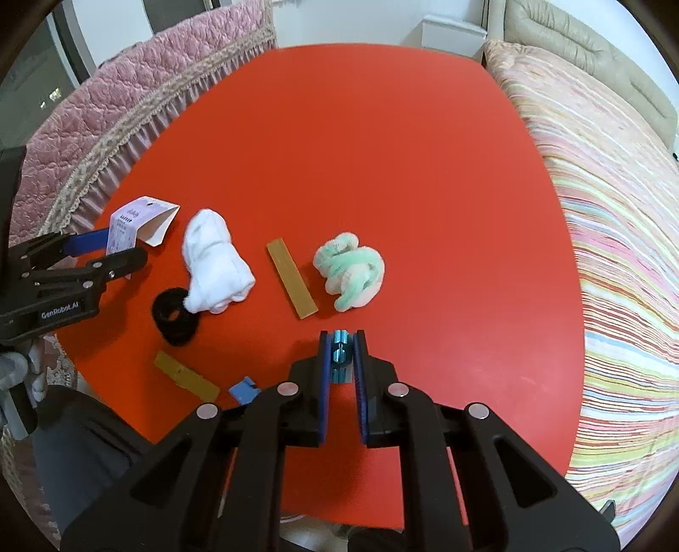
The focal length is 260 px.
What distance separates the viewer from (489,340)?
139 millimetres

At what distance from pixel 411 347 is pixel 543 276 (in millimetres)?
121

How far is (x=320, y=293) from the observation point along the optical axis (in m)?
0.161

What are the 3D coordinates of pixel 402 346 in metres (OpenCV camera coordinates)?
(0.037, 0.040, 0.143)

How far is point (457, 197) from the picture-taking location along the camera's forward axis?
18.9 centimetres

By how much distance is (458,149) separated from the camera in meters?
0.217

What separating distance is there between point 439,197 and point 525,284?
0.094 m

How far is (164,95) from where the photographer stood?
31.5cm

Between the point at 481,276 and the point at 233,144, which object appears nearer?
the point at 481,276

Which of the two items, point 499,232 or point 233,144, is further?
point 233,144

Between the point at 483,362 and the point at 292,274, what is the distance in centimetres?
13.1

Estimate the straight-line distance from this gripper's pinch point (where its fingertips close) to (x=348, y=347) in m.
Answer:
0.015

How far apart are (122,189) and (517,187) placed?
1.519ft

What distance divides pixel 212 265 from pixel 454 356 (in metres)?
0.151

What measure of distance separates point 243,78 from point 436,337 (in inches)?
20.30

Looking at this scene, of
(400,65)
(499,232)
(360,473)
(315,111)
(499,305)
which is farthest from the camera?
(400,65)

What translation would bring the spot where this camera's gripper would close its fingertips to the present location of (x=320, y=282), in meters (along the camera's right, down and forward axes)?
(-0.013, -0.032, 0.036)

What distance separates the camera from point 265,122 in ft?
0.857

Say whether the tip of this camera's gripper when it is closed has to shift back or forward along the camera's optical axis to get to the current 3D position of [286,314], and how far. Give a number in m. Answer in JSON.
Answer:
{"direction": "forward", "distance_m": 0.028}

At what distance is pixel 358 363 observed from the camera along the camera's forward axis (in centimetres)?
9.5

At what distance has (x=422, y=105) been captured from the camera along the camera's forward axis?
25.9 centimetres

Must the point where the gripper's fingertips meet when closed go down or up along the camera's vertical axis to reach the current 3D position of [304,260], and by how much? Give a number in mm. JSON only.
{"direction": "up", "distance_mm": 46}

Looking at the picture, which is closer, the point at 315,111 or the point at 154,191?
the point at 154,191

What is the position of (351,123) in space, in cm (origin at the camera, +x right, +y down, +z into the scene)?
(1.3, -16.1, 24.4)

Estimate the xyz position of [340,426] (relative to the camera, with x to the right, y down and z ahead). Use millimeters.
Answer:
(1, 82, 126)

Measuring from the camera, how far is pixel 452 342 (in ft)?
0.464

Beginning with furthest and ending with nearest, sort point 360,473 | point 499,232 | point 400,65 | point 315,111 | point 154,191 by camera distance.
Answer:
point 400,65 → point 315,111 → point 154,191 → point 499,232 → point 360,473
